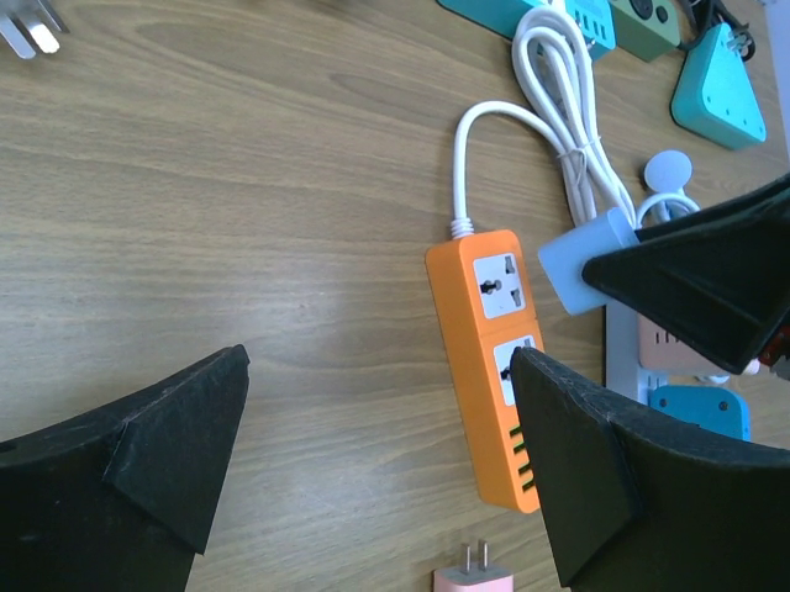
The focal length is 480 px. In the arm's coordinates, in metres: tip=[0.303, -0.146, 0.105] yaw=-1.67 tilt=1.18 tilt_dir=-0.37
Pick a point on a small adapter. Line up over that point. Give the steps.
Small adapter: at (467, 572)
Spot straight below the gripper: (277, 374)
Gap right in the image ≈ 0.107 m
Gap up in the image ≈ -0.104 m
Image right, in the arm's axes = (cos(yaw), sin(yaw)) = (cos(-1.67), sin(-1.67)) = (-0.099, -0.995)
Image up, in the arm's axes = (-sin(yaw), cos(yaw)) = (0.995, -0.099)
Move = gap right * image right + gap up * image up = 0.107 * (-0.099, -0.995) + (-0.104) * (0.995, -0.099) = (-0.114, -0.096) m
Target = tip + move = (0.303, -0.146) + (-0.114, -0.096) = (0.189, -0.242) m
Distance to move = sqrt((-0.114)^2 + (-0.096)^2) = 0.149 m
Lined up to begin with (within 0.02 m)? 0.149 >= 0.02, so no
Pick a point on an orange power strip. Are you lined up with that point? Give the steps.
Orange power strip: at (475, 270)
Spot straight below the gripper: (277, 374)
Gap right in the image ≈ 0.097 m
Gap up in the image ≈ 0.057 m
Image right, in the arm's axes = (cos(yaw), sin(yaw)) = (cos(-1.67), sin(-1.67)) = (-0.099, -0.995)
Image up, in the arm's axes = (-sin(yaw), cos(yaw)) = (0.995, -0.099)
Move = gap right * image right + gap up * image up = 0.097 * (-0.099, -0.995) + 0.057 * (0.995, -0.099) = (0.047, -0.102) m
Target = tip + move = (0.303, -0.146) + (0.047, -0.102) = (0.350, -0.248) m
Distance to move = sqrt(0.047^2 + (-0.102)^2) = 0.112 m
Lined up (within 0.02 m)? 0.112 >= 0.02, so no
